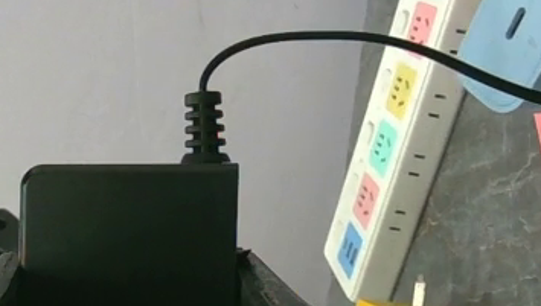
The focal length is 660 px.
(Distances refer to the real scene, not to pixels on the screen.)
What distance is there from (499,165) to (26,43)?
0.457m

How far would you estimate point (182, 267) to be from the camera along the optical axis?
122mm

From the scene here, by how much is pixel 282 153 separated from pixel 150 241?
22.97 inches

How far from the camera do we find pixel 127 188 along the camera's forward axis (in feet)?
0.406

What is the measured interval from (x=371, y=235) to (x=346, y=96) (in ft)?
0.860

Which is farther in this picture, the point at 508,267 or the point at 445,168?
the point at 445,168

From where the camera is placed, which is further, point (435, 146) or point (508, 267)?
point (435, 146)

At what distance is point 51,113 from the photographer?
25.42 inches

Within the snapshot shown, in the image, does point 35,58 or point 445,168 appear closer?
point 445,168

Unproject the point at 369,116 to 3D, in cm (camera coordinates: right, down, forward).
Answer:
(7.1, -2.7, 52.4)

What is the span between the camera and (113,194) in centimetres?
12.4

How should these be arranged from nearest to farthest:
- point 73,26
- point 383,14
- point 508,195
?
point 508,195
point 383,14
point 73,26

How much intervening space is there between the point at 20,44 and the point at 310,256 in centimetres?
37.1

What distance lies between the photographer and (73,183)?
0.406 ft

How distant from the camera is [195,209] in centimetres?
12.4

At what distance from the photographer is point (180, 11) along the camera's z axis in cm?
68.6

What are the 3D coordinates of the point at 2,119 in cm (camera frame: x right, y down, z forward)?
(-27.0, -3.5, 63.2)

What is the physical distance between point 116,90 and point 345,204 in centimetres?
26.9

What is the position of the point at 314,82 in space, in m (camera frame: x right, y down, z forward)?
(0.042, -0.072, 0.717)

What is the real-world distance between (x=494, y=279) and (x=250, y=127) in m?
0.351

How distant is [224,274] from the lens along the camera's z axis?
122 mm

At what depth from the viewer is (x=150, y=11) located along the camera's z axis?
67.7 cm

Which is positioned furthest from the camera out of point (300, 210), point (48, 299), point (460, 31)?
point (300, 210)
